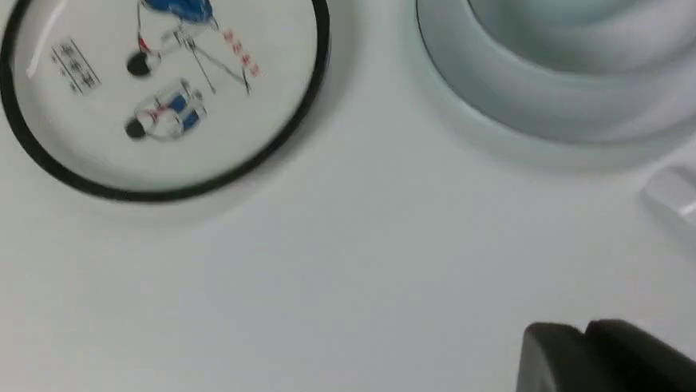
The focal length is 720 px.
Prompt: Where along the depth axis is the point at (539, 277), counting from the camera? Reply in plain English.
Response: The distance between the camera and the point at (539, 277) comes out to 37.3 cm.

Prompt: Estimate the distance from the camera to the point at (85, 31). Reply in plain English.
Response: The depth of the point at (85, 31) is 41.6 cm.

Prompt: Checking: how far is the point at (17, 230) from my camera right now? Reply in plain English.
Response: The distance between the lens and the point at (17, 230) is 39.3 cm.

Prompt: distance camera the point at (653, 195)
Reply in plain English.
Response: The point at (653, 195) sits 38.1 cm from the camera.

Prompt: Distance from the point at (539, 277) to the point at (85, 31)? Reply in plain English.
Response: Measured in 3D, the distance from the point at (85, 31) to the point at (539, 277) is 28.9 cm.

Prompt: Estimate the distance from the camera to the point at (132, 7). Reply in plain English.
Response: The range from the camera to the point at (132, 7) is 41.9 cm.

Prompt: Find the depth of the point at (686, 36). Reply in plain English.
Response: The camera sees the point at (686, 36) at a depth of 36.2 cm.

